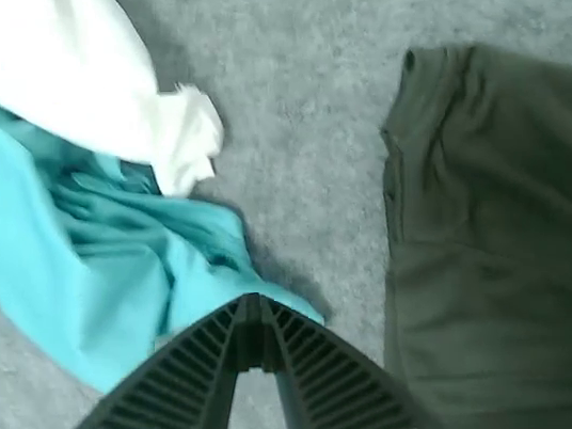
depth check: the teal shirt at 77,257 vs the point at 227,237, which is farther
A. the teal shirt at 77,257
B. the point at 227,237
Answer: B
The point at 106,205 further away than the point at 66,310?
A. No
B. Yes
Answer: B
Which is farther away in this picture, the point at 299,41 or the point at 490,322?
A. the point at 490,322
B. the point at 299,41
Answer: B
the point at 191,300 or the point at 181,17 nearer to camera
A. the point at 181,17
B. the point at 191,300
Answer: B
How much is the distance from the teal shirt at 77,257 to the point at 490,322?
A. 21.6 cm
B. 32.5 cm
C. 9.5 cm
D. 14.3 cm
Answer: A
